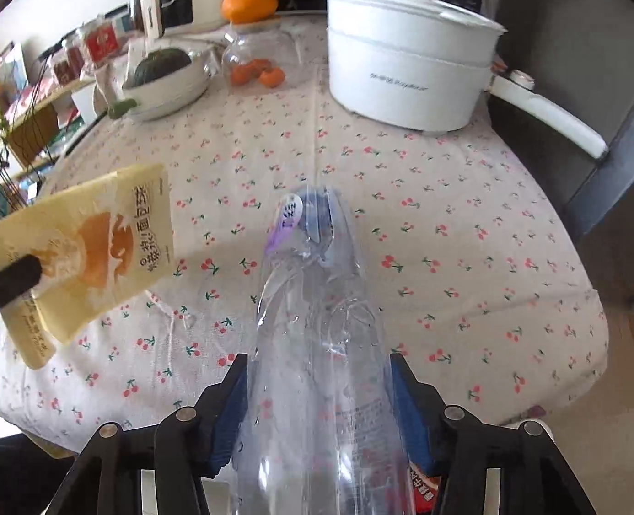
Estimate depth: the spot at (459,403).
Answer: Its depth is about 16.2 cm.
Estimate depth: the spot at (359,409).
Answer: Its depth is about 8.3 cm.
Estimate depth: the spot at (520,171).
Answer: Its depth is about 29.9 cm.
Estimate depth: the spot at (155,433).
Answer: Its depth is about 5.9 cm.
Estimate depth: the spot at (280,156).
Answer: Its depth is about 30.1 cm.
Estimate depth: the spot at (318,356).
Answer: Its depth is about 10.1 cm.
